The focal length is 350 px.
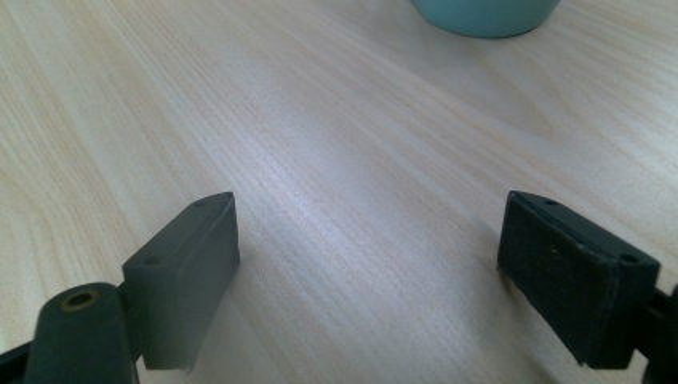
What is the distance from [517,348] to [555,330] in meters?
0.025

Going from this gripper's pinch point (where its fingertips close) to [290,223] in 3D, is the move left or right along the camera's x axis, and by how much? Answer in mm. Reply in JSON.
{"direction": "left", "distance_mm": 24}

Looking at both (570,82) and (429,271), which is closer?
(429,271)

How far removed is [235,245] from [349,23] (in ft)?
0.368

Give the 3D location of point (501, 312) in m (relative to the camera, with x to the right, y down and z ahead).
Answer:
(0.045, 0.034, 0.096)

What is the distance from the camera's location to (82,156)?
12.4 cm

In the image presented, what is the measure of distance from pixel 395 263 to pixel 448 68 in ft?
0.282

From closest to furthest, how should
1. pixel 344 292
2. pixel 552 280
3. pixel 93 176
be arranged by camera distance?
pixel 552 280 → pixel 344 292 → pixel 93 176

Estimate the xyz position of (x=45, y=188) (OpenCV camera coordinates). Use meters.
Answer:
(-0.100, -0.001, 0.118)

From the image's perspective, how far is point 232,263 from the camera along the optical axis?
10.3cm

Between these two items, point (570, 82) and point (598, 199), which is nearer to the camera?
point (598, 199)

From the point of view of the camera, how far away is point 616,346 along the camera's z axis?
61 millimetres

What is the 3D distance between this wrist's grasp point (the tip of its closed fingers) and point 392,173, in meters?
0.017

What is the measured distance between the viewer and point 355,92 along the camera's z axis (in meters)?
0.136

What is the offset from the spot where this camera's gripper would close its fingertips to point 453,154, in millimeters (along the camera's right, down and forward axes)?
(31, -20, 9)

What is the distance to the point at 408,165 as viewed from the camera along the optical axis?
120mm

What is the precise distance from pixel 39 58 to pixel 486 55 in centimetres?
19.1

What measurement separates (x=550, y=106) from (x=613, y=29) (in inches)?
2.35

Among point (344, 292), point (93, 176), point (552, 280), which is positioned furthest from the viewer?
point (93, 176)

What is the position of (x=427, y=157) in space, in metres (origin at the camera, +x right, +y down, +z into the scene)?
(0.031, -0.012, 0.121)

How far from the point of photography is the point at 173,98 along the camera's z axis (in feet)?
0.449

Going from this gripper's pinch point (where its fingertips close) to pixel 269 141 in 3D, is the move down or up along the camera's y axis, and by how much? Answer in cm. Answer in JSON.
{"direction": "up", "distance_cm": 2.5}

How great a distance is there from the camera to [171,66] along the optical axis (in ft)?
0.478

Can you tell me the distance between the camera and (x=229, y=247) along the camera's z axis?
8.7 centimetres

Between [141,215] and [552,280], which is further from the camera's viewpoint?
[141,215]

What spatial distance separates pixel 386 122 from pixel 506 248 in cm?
6.2

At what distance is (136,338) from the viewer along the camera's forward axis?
0.061 meters
